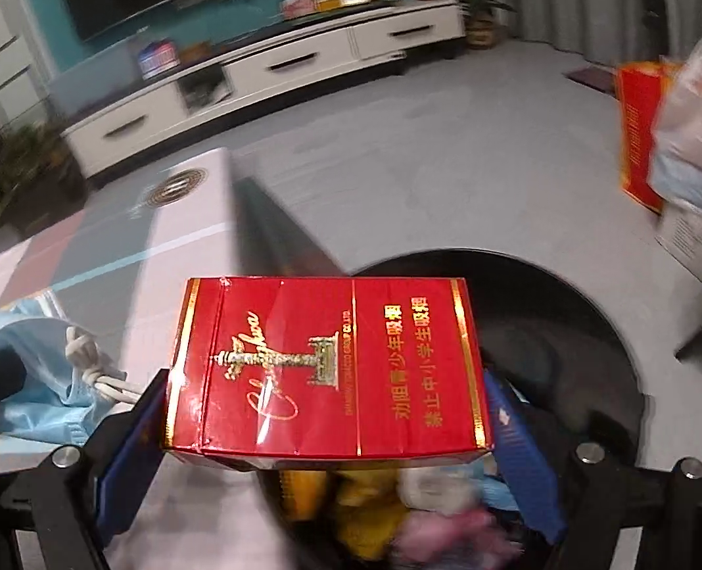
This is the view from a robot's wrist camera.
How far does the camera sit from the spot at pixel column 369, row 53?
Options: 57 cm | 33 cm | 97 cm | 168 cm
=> 168 cm
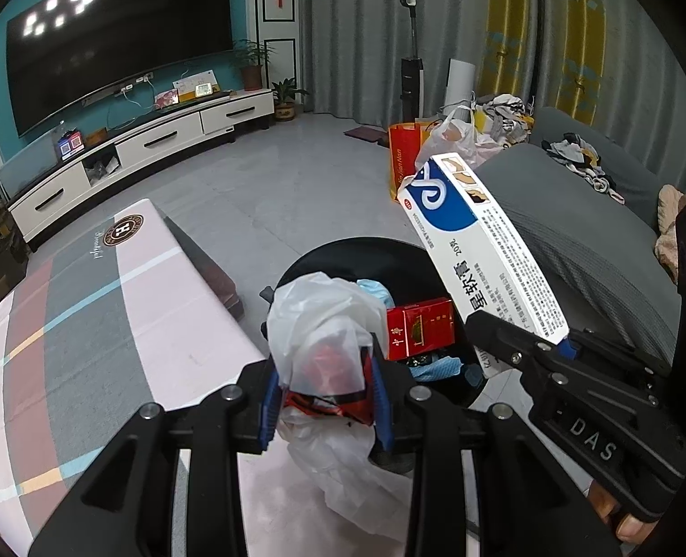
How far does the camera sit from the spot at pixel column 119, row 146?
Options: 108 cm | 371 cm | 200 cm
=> 108 cm
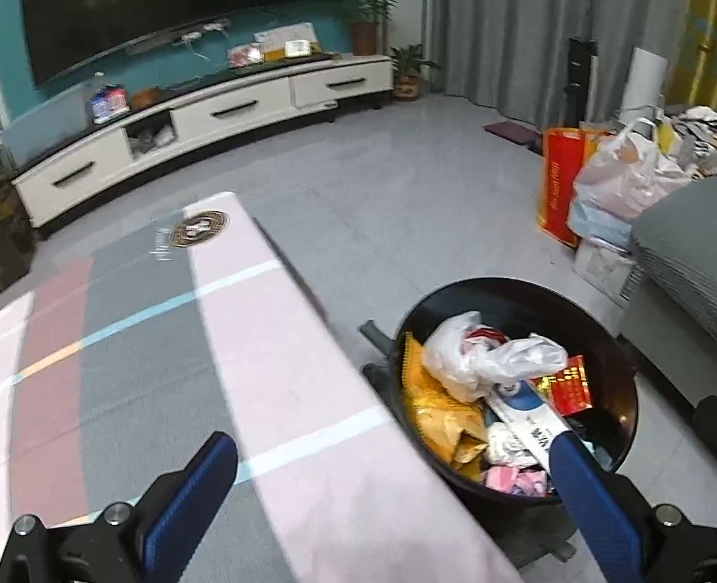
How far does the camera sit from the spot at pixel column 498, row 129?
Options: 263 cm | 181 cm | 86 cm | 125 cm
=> 181 cm
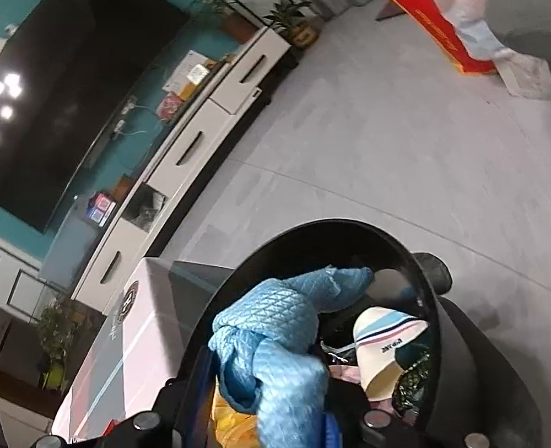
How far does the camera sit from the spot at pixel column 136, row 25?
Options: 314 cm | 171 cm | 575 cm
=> 171 cm
